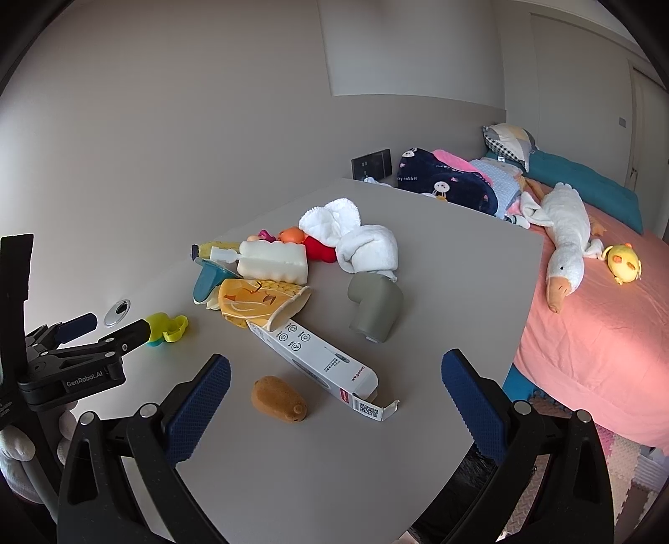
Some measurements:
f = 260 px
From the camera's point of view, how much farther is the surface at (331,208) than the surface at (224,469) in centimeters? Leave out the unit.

16.0

